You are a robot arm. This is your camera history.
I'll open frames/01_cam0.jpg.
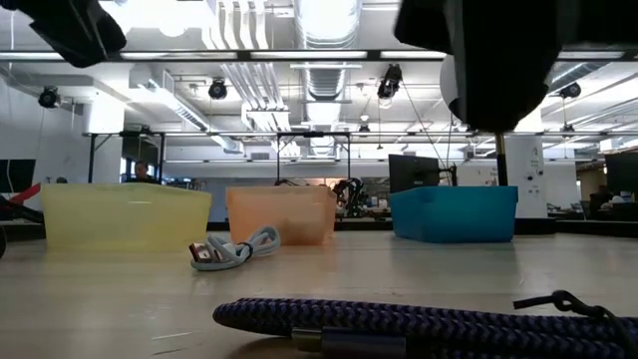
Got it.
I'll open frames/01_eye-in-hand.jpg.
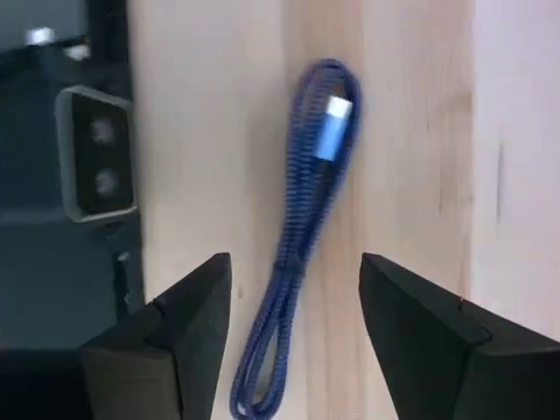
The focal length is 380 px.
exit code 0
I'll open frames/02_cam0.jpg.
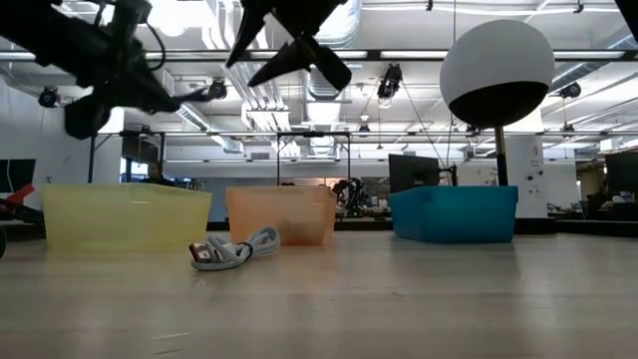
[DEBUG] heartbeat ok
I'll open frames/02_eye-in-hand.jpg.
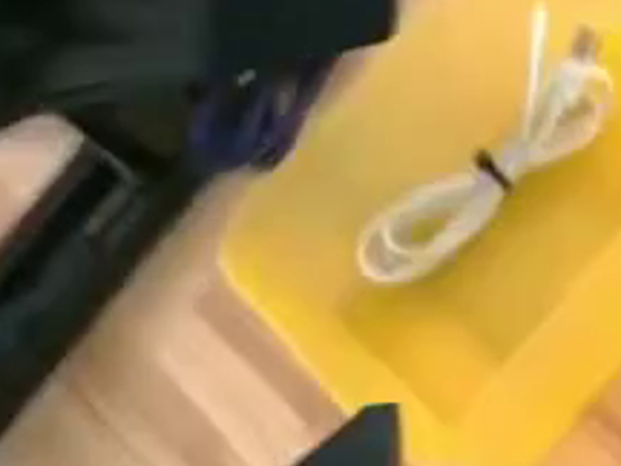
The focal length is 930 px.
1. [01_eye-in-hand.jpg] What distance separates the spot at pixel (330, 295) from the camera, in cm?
It's roughly 16.2 cm from the lens.
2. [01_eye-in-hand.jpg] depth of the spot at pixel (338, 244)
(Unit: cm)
Depth: 16.0 cm.
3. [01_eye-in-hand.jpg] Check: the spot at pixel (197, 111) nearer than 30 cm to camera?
yes
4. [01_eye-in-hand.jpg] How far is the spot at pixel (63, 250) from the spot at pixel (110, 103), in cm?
My estimate is 6.4 cm.
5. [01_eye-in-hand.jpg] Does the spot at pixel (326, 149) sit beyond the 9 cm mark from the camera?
yes
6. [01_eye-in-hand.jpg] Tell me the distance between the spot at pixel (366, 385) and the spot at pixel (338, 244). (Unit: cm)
I get 6.3 cm.
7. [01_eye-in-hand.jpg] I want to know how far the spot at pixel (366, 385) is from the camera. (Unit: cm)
The camera is 16.5 cm from the spot at pixel (366, 385).
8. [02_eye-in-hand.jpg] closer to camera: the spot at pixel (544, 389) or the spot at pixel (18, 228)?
It looks like the spot at pixel (544, 389) is nearer.
